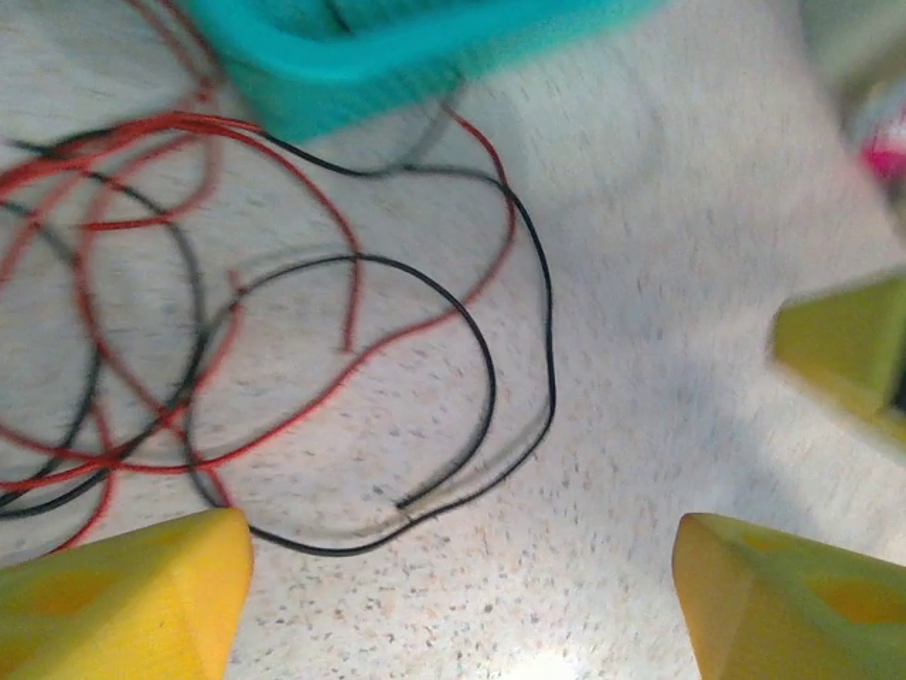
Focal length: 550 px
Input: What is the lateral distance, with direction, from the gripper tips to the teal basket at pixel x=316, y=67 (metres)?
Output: That's 0.044 metres to the left.
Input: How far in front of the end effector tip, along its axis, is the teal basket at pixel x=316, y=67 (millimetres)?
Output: The teal basket at pixel x=316, y=67 is 115 millimetres ahead.
